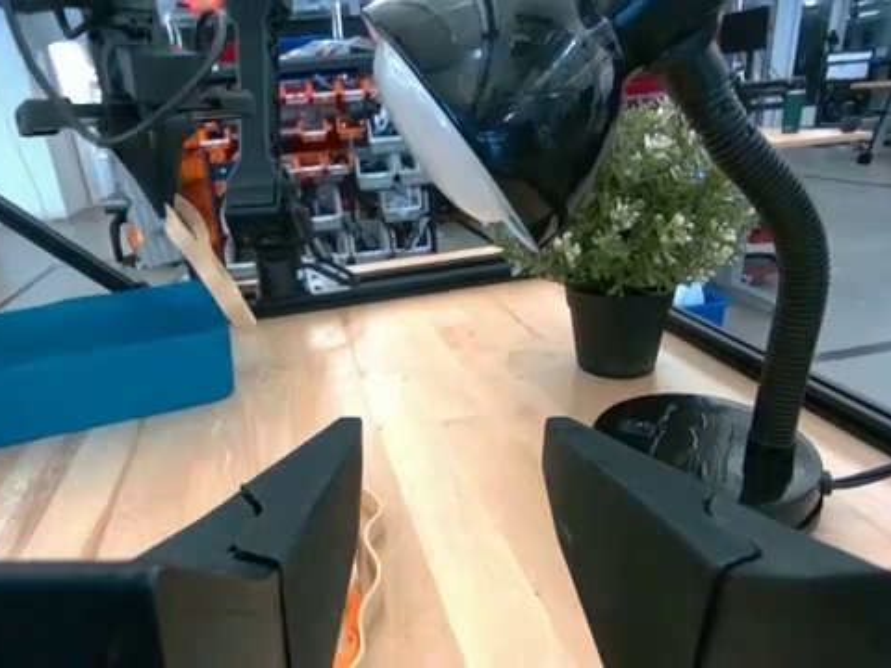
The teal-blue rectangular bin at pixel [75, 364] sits 17.6 inches from the gripper's fingertips.
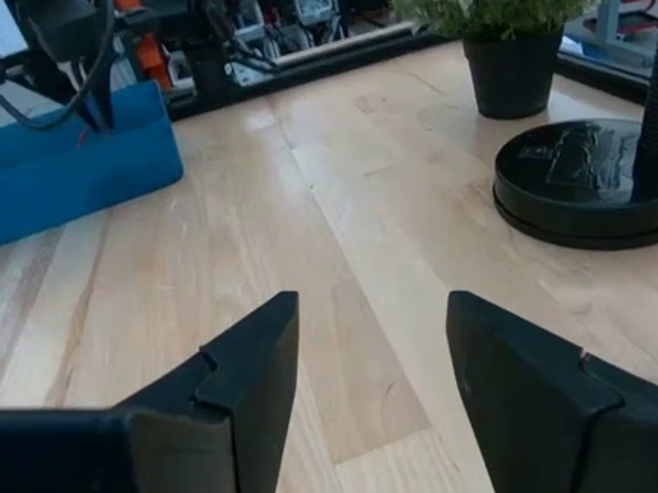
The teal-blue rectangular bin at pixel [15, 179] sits 17.4 inches from the gripper's fingertips.
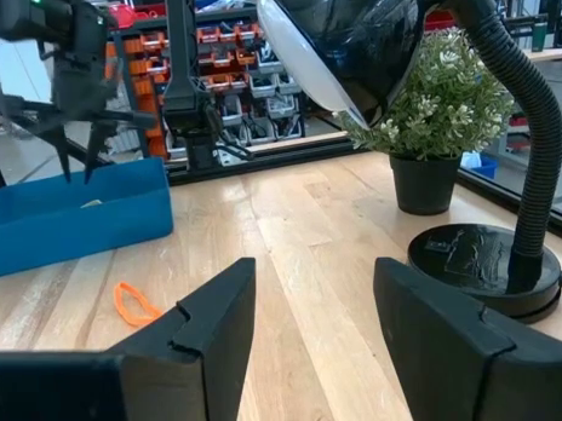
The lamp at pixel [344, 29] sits 6.6 inches from the gripper's fingertips.
